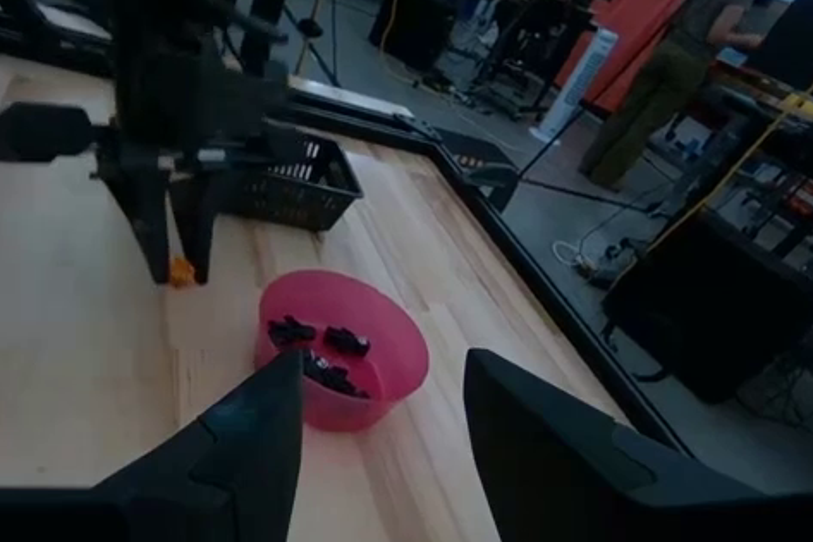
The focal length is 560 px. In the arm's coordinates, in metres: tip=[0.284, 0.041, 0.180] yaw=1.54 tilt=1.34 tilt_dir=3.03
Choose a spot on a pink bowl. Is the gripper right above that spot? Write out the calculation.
Pink bowl: pixel (320, 298)
Spot straight below the gripper: below the picture
Offset right in the picture ≈ 0.042 m
Offset up in the picture ≈ 0.251 m
Picture right, in the arm's axes = (cos(yaw), sin(yaw)) = (cos(1.54), sin(1.54)) = (0.031, 1.000)
Picture up, in the arm's axes = (-sin(yaw), cos(yaw)) = (-1.000, 0.031)
Move = offset right × picture right + offset up × picture up = 0.042 × (0.031, 1.000) + 0.251 × (-1.000, 0.031) = (-0.250, 0.050) m
Goal = tip + move = (0.284, 0.041) + (-0.250, 0.050) = (0.034, 0.091) m
Distance to move = √((-0.250)² + 0.050²) = 0.255 m
Lined up (within 0.02 m)? 0.255 ≥ 0.02, so no
